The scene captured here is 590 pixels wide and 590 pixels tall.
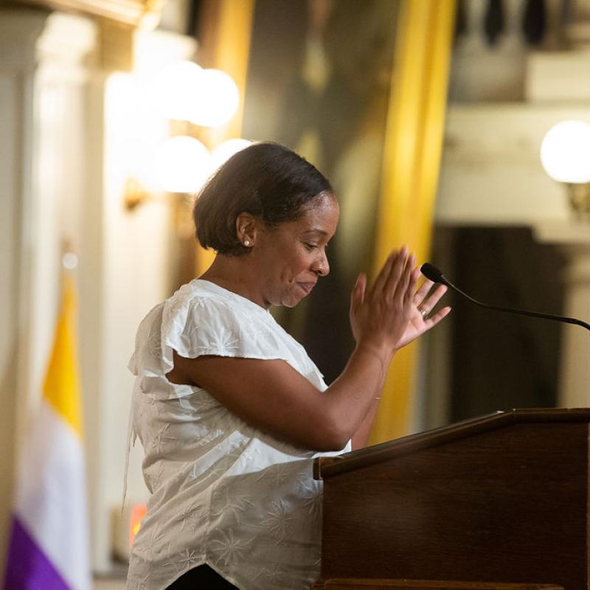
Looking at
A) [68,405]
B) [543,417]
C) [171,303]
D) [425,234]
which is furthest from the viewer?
[425,234]

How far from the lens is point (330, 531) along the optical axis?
4102 mm

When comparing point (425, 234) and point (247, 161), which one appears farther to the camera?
point (425, 234)

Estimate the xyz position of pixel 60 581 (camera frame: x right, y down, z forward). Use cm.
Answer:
(-96, 117, 1001)

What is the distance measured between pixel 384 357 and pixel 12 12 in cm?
667

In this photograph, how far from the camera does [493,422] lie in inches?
154

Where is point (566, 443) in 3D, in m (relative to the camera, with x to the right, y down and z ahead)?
(0.42, 0.23, 3.83)

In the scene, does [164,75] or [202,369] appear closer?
[202,369]

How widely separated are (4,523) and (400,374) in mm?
2484

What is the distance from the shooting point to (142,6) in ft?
36.6

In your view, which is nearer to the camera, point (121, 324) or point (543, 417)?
point (543, 417)

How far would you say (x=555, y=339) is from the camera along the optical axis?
14.6m

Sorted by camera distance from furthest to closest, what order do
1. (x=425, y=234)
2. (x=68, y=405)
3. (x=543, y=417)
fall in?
(x=425, y=234), (x=68, y=405), (x=543, y=417)

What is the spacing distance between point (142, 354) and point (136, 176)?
7560 mm

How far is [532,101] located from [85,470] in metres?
3.22

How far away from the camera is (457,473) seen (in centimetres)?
397

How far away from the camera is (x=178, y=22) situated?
13.1m

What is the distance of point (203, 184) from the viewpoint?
191 inches

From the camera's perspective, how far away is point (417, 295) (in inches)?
191

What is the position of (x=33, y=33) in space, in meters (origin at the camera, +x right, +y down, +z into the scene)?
(-1.16, -1.16, 10.87)

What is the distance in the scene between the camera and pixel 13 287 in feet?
35.8

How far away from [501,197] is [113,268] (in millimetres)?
2224

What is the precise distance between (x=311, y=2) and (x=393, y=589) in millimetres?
9320
